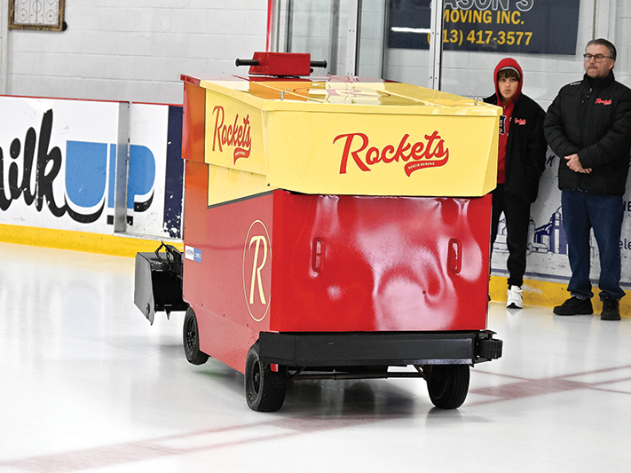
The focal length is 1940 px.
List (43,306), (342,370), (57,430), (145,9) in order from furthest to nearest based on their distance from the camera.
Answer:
1. (145,9)
2. (43,306)
3. (342,370)
4. (57,430)

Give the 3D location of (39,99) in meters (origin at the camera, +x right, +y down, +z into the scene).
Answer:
(-2.50, -1.24, 17.60)

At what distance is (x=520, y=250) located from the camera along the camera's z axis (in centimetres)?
1339

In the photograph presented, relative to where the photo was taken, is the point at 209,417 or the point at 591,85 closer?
the point at 209,417

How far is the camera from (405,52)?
1608 centimetres

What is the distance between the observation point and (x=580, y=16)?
51.4ft

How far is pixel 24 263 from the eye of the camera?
15243 mm

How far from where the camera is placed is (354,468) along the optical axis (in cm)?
606

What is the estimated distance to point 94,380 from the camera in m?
8.25

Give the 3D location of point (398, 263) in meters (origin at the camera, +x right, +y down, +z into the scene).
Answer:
(0.31, 0.10, 7.32)

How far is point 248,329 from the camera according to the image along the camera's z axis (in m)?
7.56

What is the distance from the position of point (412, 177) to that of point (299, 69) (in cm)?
184

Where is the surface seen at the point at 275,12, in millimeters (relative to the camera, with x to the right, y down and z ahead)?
(-341, -1912, 16574)

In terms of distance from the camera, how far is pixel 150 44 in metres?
20.8

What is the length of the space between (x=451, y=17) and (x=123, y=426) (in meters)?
9.45

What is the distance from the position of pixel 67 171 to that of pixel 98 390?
9.60m

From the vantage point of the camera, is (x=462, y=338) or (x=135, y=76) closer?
(x=462, y=338)

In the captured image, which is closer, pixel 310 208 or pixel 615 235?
pixel 310 208

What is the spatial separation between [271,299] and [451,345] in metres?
0.74

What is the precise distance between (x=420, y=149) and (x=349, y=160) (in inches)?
11.6

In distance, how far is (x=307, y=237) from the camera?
7.09 meters

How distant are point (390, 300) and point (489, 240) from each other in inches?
20.5

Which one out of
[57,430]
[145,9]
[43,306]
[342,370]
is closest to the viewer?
[57,430]
